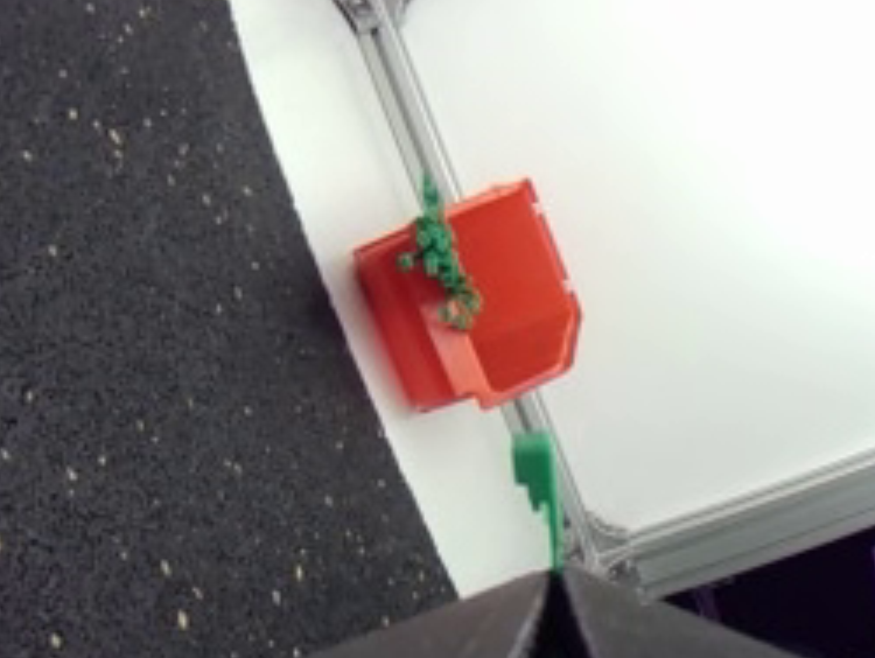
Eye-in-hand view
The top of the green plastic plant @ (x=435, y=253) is 9.2 cm above the table.
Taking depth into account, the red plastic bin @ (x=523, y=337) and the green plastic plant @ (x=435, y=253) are 27.7 cm apart.
